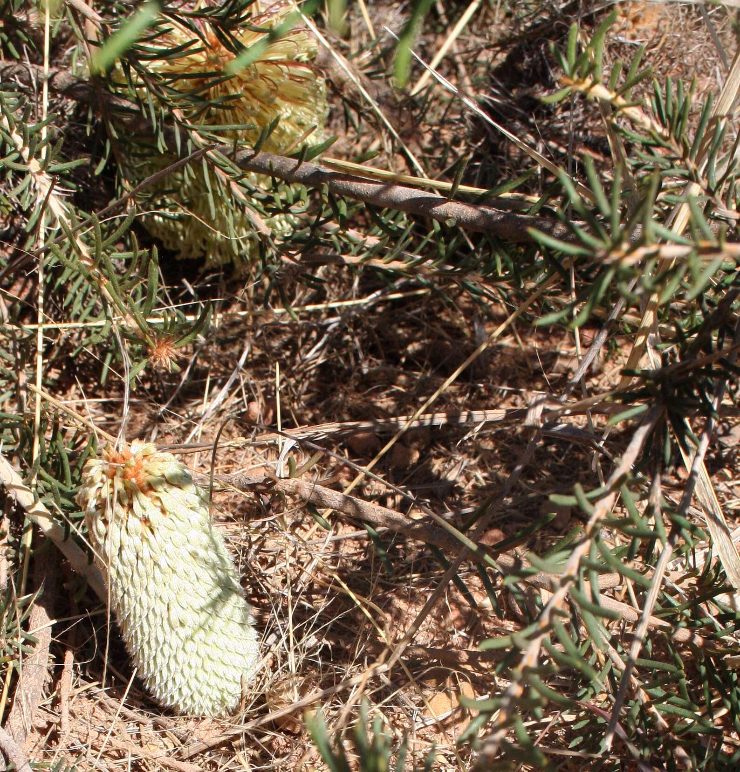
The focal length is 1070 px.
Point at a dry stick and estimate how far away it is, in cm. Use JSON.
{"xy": [440, 541], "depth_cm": 42.9}
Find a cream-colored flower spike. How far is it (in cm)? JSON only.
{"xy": [170, 580], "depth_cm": 40.5}
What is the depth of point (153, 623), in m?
0.412
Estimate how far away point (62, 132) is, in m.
0.521
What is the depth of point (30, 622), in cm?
45.8
